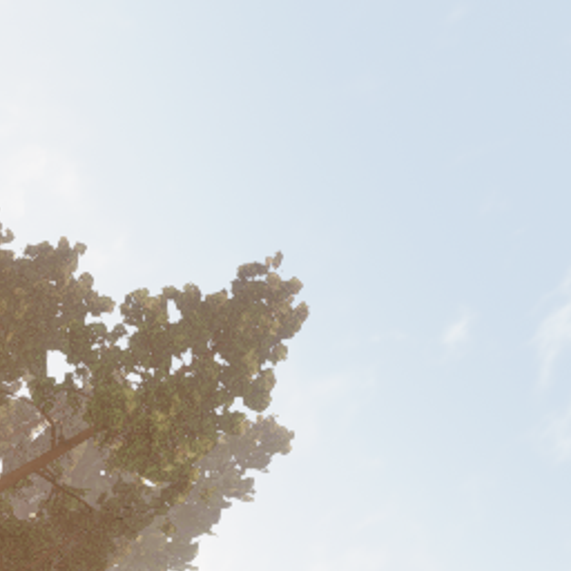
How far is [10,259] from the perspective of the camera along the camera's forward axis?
6595cm

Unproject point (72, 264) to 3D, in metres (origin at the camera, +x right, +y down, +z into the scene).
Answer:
(-19.93, -1.26, 70.09)

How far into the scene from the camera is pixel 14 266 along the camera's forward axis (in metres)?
67.6

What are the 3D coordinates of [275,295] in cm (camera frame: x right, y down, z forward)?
(-80, 156, 6922)

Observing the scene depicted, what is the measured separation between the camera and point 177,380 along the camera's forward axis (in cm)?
6055

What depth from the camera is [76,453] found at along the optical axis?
3019 inches

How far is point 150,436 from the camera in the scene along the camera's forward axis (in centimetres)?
5869

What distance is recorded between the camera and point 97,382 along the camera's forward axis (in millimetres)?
60814

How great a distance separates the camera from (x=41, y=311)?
64.2 m

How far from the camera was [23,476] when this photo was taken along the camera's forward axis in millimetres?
57931

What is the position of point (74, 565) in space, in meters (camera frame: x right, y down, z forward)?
(-17.79, 23.88, 57.81)

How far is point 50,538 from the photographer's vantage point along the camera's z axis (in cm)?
5938
